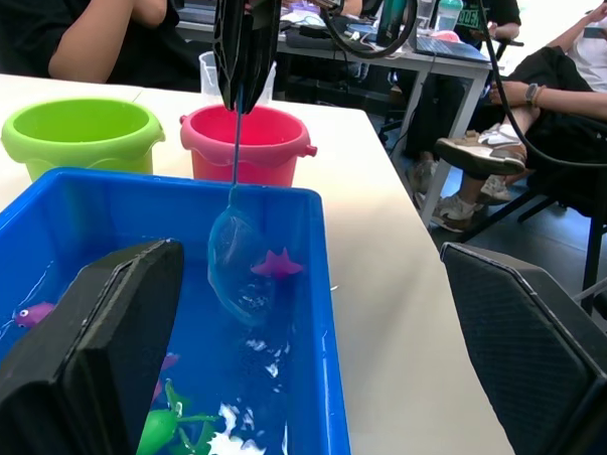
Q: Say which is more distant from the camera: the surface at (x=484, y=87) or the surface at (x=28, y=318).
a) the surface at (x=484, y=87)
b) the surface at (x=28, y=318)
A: a
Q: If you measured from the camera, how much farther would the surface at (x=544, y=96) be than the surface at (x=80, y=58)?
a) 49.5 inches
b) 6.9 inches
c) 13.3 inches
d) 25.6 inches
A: c
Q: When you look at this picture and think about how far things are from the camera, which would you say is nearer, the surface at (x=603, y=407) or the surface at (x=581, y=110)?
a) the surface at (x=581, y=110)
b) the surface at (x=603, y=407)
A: b
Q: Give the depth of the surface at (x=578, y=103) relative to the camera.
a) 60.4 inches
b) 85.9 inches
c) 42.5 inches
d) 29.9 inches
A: c
